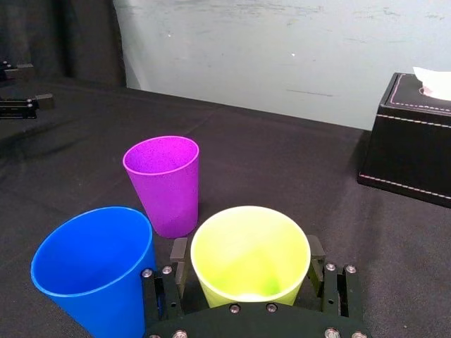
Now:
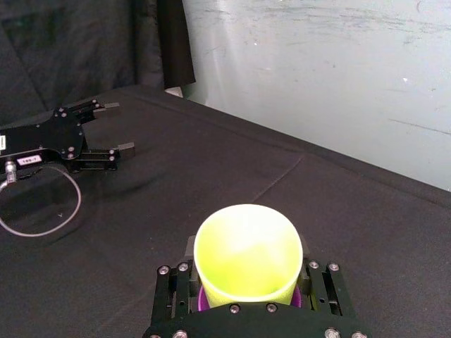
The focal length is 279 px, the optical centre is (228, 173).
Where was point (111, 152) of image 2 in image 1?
[29, 101]
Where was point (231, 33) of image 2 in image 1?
[145, 27]
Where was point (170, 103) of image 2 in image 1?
[90, 88]
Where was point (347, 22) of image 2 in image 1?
[242, 10]
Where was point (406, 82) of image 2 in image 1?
[294, 57]
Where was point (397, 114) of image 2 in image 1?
[292, 85]
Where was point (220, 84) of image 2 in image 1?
[141, 77]
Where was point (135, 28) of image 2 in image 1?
[44, 18]
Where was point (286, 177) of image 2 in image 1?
[199, 126]
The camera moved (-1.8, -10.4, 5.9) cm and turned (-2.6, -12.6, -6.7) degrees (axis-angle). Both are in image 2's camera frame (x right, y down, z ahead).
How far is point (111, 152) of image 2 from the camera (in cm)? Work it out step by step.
Match in image 1: (29, 101)
Lens distortion: small
With the camera's turn undone = (29, 101) rotated by (2.6, 12.6, 6.7) degrees = (117, 79)
Disparity in y = 79 - 152 = -73 px
Pixels from centre = 79 - 173 = -94 px
Depth = (focal length * move down - pixels from centre * move ahead) / disparity = (279 * (-10.4) - (-94) * 5.9) / (-73) = (-2901.6 - (-554.6)) / (-73) = -2347 / (-73) = 32.2 cm
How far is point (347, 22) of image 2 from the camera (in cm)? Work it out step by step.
Match in image 1: (242, 10)
Lens distortion: small
With the camera's turn undone = (242, 10) rotated by (2.6, 12.6, 6.7) degrees = (328, -9)
Disparity in y = -9 - 22 = -31 px
Pixels from centre = -9 - 173 = -182 px
Depth = (focal length * move down - pixels from centre * move ahead) / disparity = (279 * (-10.4) - (-182) * 5.9) / (-31) = (-2901.6 - (-1073.8)) / (-31) = -1827.8 / (-31) = 59.0 cm
